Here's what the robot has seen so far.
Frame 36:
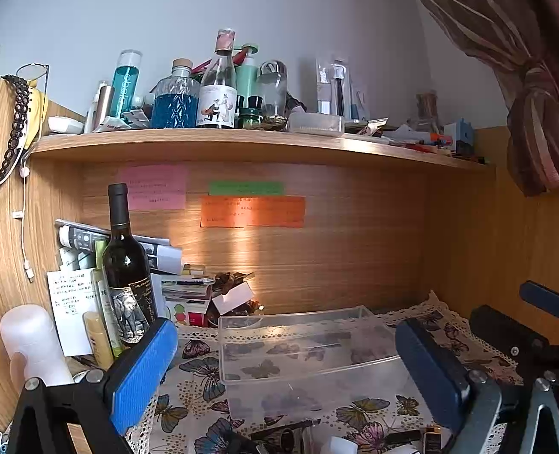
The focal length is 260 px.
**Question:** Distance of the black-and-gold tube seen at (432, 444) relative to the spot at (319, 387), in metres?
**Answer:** Around 0.169 meters.

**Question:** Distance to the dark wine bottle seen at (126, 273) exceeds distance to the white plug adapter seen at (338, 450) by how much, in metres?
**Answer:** It's 0.114 meters farther away.

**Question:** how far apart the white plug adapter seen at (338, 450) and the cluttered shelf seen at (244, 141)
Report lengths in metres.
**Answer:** Somewhere around 0.347 meters.

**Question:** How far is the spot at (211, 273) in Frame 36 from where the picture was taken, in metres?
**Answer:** The spot at (211, 273) in Frame 36 sits about 0.514 meters away.

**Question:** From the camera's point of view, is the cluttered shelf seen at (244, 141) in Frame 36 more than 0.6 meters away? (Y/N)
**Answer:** N

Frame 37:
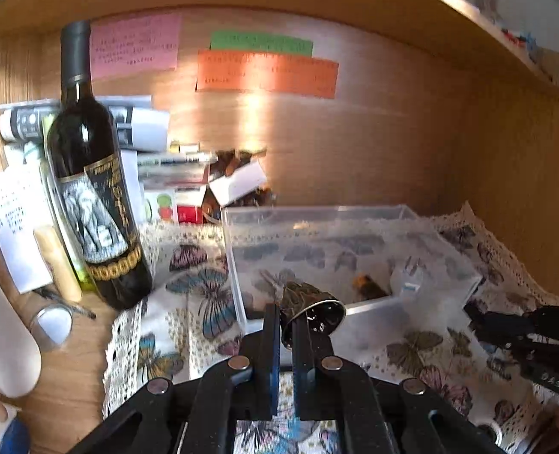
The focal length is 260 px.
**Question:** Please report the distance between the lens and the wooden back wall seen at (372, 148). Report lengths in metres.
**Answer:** Its depth is about 0.435 meters.

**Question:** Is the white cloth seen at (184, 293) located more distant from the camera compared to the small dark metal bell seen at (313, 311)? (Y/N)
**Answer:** Y

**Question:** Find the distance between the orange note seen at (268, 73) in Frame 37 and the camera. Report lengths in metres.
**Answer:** Close to 0.333 meters.

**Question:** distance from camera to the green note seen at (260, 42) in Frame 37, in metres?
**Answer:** It's about 0.305 meters away.

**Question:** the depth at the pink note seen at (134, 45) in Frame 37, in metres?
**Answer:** It's roughly 0.258 meters from the lens.

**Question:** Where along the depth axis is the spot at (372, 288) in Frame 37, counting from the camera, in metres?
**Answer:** It's 0.287 meters away.

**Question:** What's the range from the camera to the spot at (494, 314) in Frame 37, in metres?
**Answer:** Roughly 0.178 meters.

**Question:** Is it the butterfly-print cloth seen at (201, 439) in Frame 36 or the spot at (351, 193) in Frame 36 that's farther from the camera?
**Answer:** The spot at (351, 193) in Frame 36, by depth.

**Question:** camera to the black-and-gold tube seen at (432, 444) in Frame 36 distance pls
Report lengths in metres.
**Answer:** It's 0.190 meters away.

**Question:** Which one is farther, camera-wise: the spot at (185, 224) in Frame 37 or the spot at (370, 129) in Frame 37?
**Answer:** That would be the spot at (370, 129) in Frame 37.

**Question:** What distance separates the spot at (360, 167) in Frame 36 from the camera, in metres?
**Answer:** 0.530 meters, roughly.

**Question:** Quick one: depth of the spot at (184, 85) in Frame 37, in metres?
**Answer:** About 0.314 meters from the camera.

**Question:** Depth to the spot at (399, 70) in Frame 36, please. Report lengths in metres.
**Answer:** The camera is 0.549 meters from the spot at (399, 70) in Frame 36.

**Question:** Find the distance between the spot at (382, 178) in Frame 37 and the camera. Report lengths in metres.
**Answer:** The depth is 0.472 meters.

